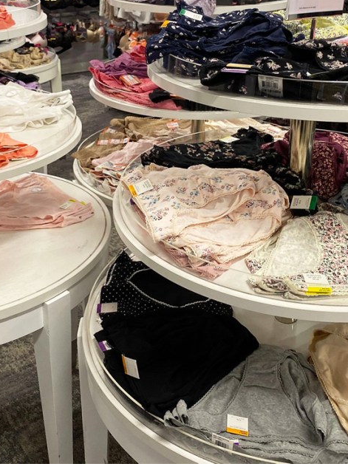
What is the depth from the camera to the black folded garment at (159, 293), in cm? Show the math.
Edges: (97, 308), (231, 307)
True size across the view: about 36.4 cm
Size in pixels = sqrt((231 - 97)^2 + (308 - 307)^2) = 134 px
Focal length: about 590 px
Depth = focal length * true size / size in pixels = 590 * 36.4 / 134 = 160.3 cm
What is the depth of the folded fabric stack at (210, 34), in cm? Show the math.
Edges: (147, 39), (293, 41)
True size across the view: about 39.0 cm
Size in pixels = sqrt((293 - 147)^2 + (41 - 39)^2) = 146 px
Depth = focal length * true size / size in pixels = 590 * 39.0 / 146 = 157.6 cm
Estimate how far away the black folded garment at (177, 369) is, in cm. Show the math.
Edges: (95, 339), (257, 340)
True size across the view: about 37.9 cm
Size in pixels = sqrt((257 - 95)^2 + (340 - 339)^2) = 162 px
Depth = focal length * true size / size in pixels = 590 * 37.9 / 162 = 138.0 cm
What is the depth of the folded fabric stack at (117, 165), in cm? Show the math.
Edges: (146, 139), (103, 188)
True size across the view: about 26.8 cm
Size in pixels = sqrt((146 - 103)^2 + (188 - 139)^2) = 65 px
Depth = focal length * true size / size in pixels = 590 * 26.8 / 65 = 243.3 cm
